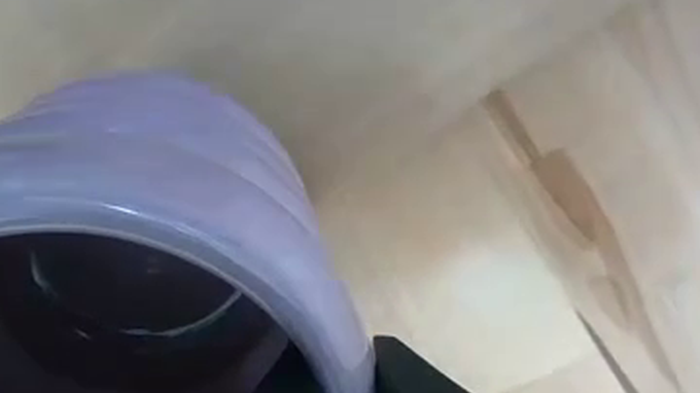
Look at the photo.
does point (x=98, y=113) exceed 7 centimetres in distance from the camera yes
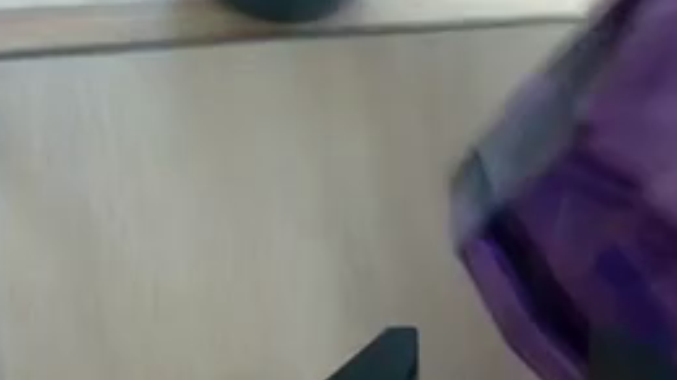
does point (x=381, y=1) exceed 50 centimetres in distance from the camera no
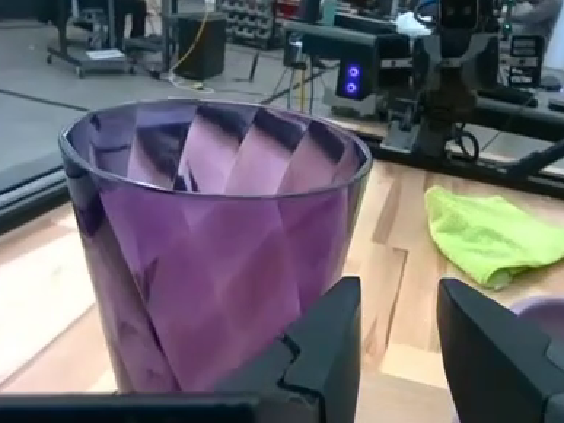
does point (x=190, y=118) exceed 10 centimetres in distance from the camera yes
